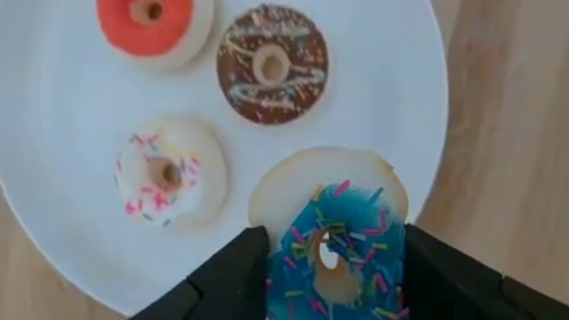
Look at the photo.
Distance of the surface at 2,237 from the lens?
That's 8.8 in.
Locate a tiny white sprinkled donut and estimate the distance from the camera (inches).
163,171, 7.5 in
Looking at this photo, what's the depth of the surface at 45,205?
Roughly 8.0 in from the viewpoint.
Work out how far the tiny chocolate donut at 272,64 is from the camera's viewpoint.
About 7.1 in.
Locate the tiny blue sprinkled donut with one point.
338,270
